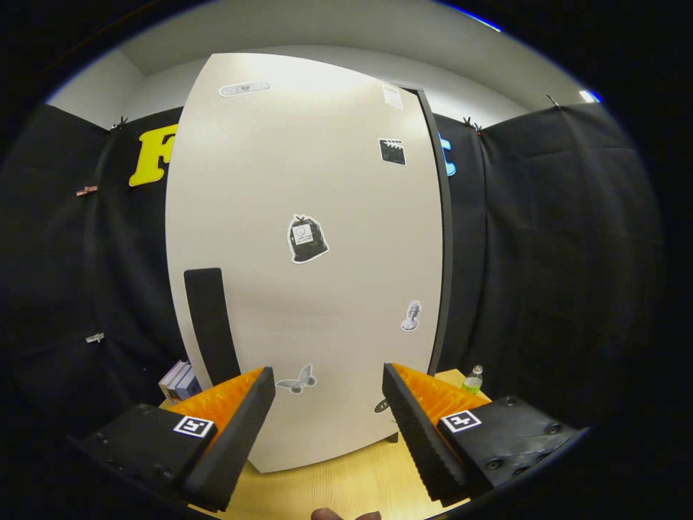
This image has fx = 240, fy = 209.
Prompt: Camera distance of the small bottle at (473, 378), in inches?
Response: 19.6 inches

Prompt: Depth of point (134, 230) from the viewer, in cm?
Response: 54.5 centimetres

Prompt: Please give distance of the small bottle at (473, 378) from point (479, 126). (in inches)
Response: 51.6 inches

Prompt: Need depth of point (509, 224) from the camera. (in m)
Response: 0.853 metres

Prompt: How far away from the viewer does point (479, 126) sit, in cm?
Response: 91.9 centimetres

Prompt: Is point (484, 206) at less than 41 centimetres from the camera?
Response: No

